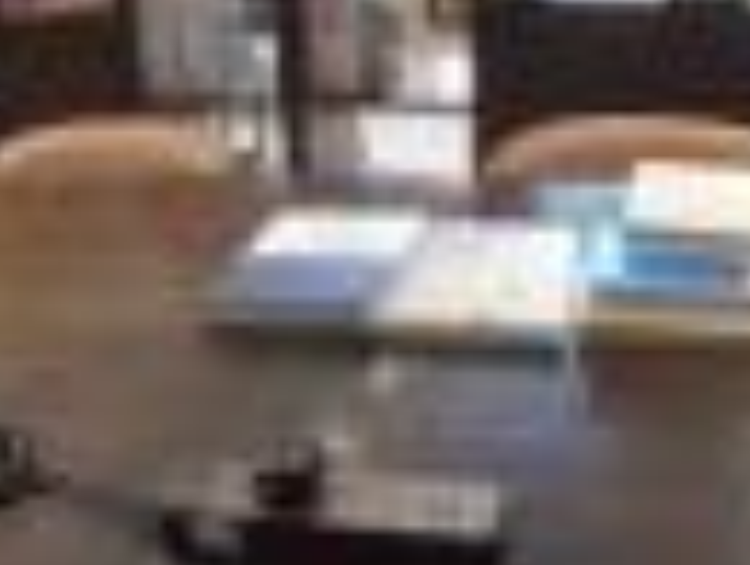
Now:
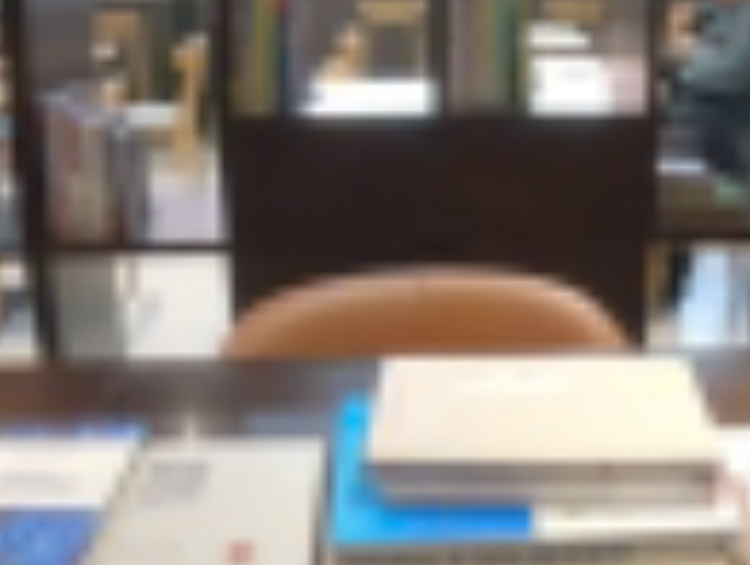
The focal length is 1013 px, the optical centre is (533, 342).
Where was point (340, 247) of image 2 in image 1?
[573, 114]
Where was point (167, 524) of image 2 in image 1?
[454, 271]
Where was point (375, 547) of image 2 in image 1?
[623, 291]
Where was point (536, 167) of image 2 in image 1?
out of view
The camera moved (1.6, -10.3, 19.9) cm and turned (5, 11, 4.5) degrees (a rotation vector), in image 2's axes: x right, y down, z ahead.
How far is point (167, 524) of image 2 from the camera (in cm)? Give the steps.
Same point in image 1: (454, 271)
Lens distortion: too large to triangulate
Depth by eye ≈ 70.2 cm
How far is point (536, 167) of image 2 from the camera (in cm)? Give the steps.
Same point in image 1: out of view, so can't triangulate
Depth by eye ≈ 181.8 cm
